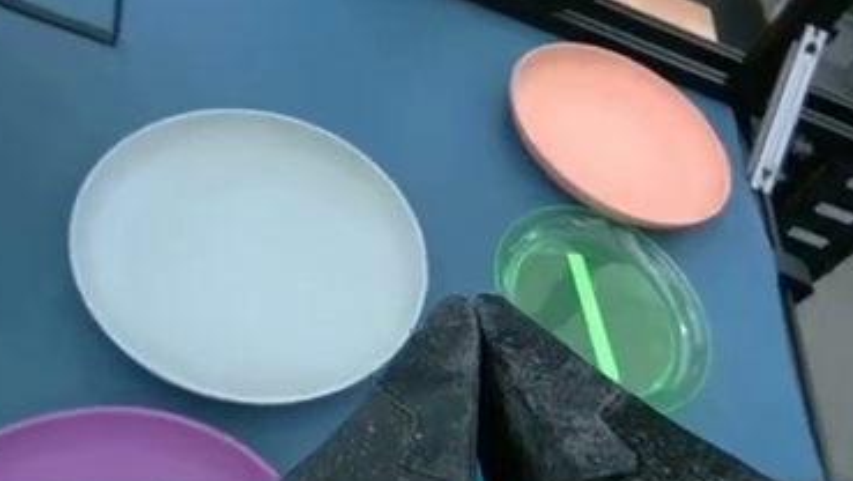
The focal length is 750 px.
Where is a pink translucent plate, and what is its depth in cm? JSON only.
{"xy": [618, 132], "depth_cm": 62.4}
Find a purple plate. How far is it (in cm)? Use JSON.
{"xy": [109, 445], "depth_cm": 32.3}
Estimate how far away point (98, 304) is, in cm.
35.7
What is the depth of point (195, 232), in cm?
41.7
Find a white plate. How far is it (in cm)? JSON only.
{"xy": [248, 243], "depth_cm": 42.4}
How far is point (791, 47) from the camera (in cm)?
68.4
